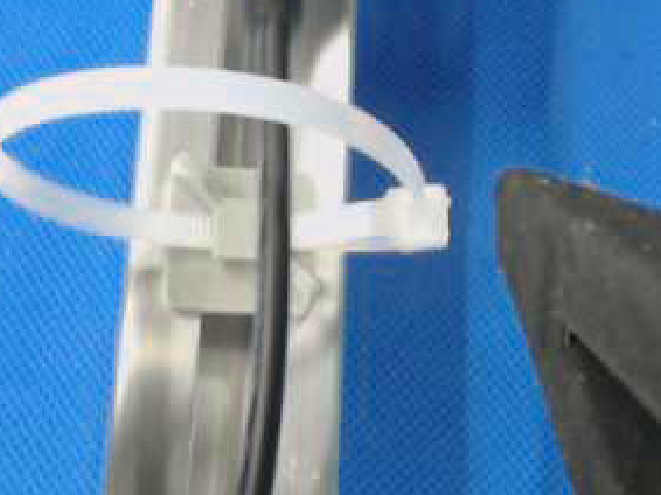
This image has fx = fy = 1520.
- The surface at 234,489 closer than the surface at 536,183?
= no
